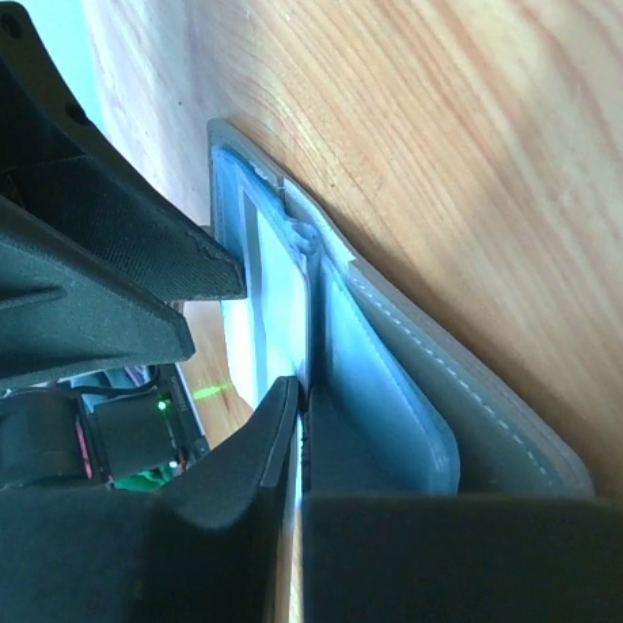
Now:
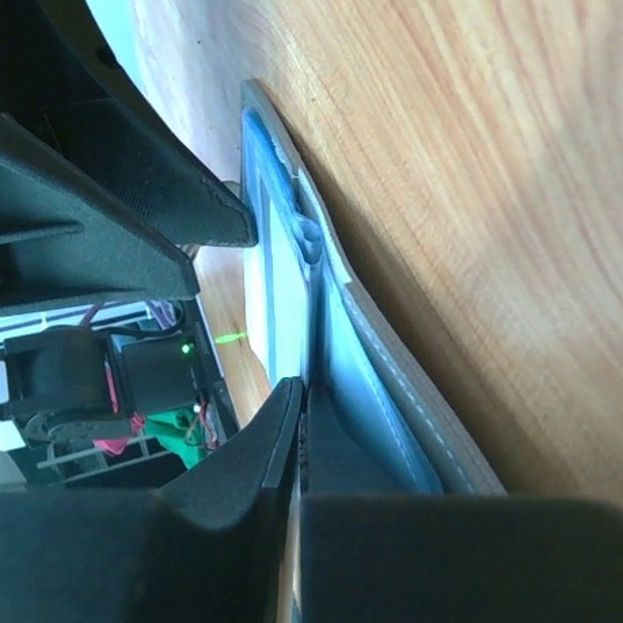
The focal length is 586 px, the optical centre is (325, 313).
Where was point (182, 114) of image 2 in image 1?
[157, 170]
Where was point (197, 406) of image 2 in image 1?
[175, 463]
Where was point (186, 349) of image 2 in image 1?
[162, 406]
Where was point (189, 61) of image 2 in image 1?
[166, 120]
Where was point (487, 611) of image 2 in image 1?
on the gripper
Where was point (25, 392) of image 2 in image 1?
out of view
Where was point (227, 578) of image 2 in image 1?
on the gripper
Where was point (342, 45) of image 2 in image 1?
[375, 136]
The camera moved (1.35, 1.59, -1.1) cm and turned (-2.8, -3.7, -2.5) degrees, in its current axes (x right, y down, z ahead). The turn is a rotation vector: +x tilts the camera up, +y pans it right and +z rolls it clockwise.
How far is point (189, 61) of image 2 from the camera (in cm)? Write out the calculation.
In image 1: (166, 120)
Lens distortion: small
Without the rotation = (166, 120) rotated by (2.8, 3.7, 2.5) degrees = (213, 85)
Shift in x = 213 − 189 = 24 px
Pixels from centre = 213 − 325 = -112 px
Depth = (focal length × move right − pixels from centre × move ahead) / shift = (586 × 1.35 − (-112) × (-1.1)) / 24 = (791.1 − 123.2) / 24 = 667.9 / 24 = 27.8 cm
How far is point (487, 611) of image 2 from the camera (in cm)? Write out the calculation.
In image 1: it moves with the camera, so can't triangulate
Estimated depth ≈ 2.9 cm
